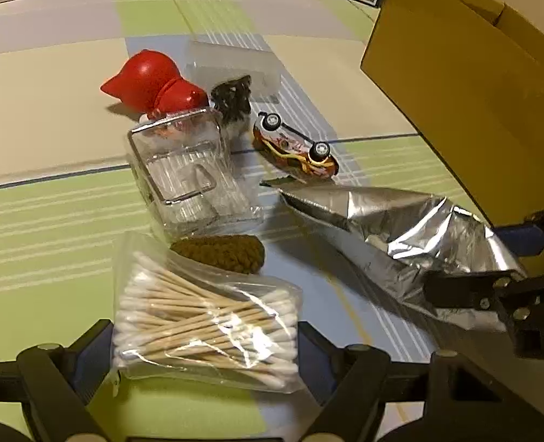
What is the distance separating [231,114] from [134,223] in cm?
8.5

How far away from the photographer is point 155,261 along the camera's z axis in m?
0.16

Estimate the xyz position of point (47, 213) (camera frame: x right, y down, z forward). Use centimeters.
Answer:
(-12.6, -0.5, 20.4)

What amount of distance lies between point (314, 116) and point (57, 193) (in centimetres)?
21.1

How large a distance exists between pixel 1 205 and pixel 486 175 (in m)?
0.35

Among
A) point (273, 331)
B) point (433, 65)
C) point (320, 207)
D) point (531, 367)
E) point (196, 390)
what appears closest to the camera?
point (273, 331)

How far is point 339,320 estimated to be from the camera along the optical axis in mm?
213

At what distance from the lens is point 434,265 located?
19.1 centimetres

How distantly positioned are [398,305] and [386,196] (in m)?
0.07

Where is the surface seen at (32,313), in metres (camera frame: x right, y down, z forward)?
(-0.113, 0.044, 0.166)

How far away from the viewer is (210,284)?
15.5cm

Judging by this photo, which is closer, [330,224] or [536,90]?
[330,224]

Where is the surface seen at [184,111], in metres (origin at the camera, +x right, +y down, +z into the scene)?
(-0.052, -0.067, 0.236)

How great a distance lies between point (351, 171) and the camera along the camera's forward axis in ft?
0.97

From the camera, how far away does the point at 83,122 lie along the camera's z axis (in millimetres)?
255

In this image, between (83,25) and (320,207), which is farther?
(83,25)

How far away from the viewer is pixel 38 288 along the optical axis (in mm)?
175

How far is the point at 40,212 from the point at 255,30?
1.025 ft

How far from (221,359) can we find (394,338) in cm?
11.6

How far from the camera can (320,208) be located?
0.636 feet

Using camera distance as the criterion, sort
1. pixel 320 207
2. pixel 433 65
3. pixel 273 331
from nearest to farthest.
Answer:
1. pixel 273 331
2. pixel 320 207
3. pixel 433 65

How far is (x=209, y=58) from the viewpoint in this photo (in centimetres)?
29.4
